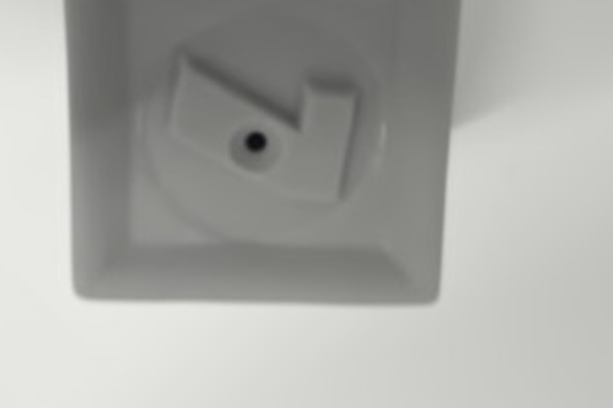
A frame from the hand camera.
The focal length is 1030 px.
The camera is 18.7 centimetres above the table.
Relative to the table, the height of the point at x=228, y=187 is 4.8 centimetres.
